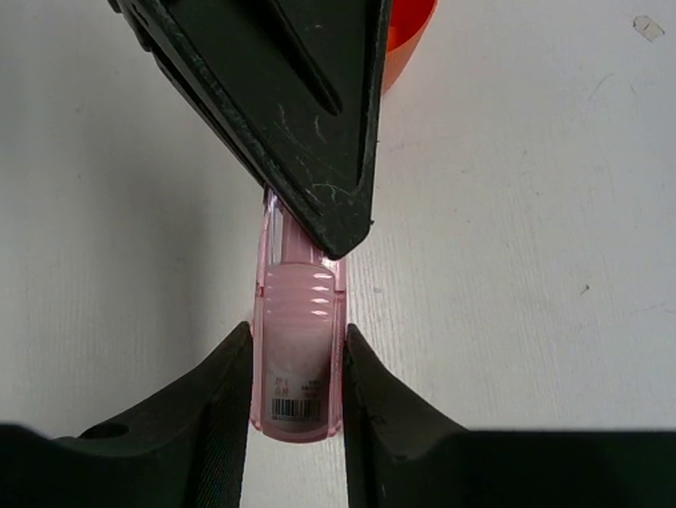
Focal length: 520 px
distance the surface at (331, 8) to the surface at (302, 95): 2 cm
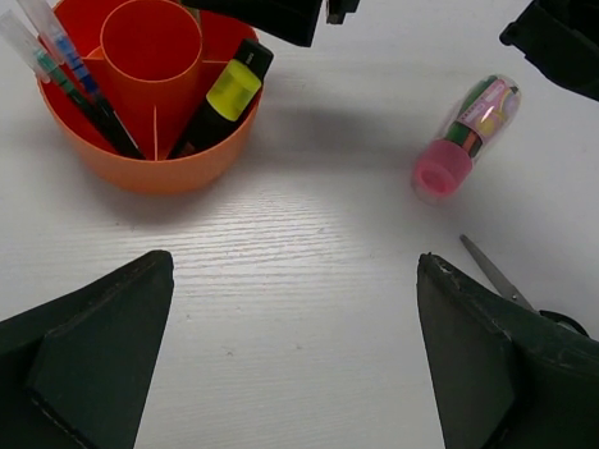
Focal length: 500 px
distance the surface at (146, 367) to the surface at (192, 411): 26 cm
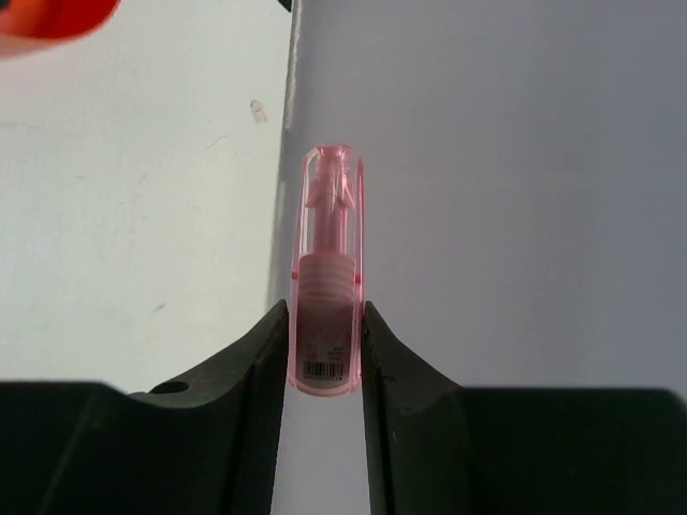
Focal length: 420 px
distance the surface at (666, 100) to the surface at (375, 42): 34 cm
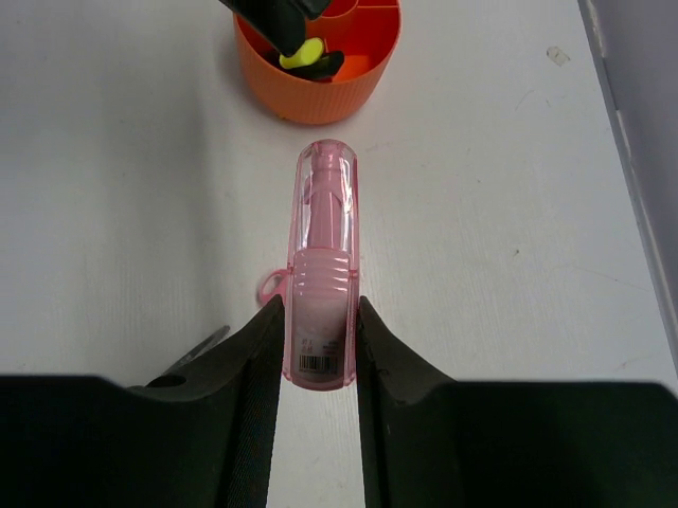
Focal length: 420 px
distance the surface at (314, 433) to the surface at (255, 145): 29 cm
